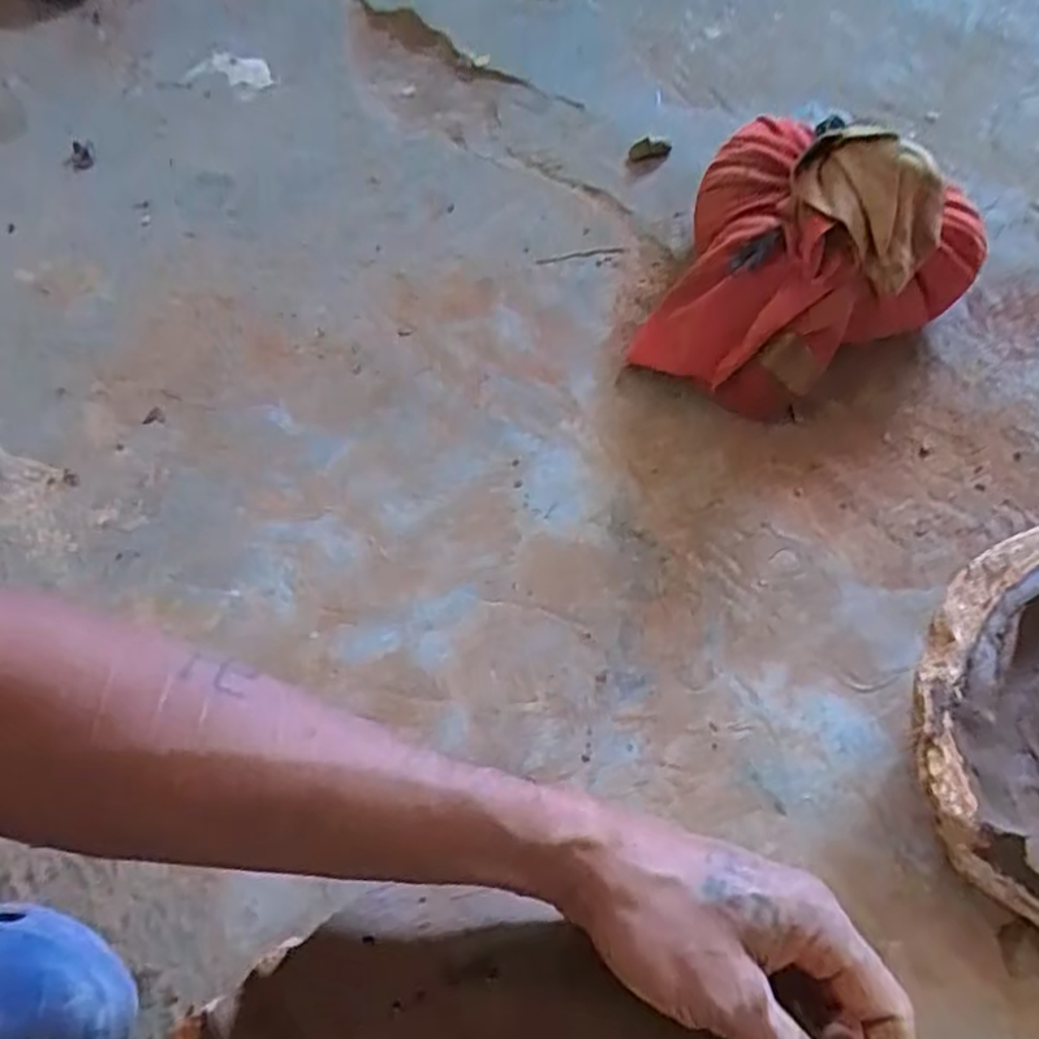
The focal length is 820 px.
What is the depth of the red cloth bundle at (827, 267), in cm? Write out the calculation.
Edge pixels: (884, 128), (755, 419)
True span ≈ 19.6 cm
Span in the image = √((884 - 755)² + (419 - 128)²) = 318 px
Distance = focal length · true span / span in the image = 820 · 19.6 / 318 = 50.5 cm
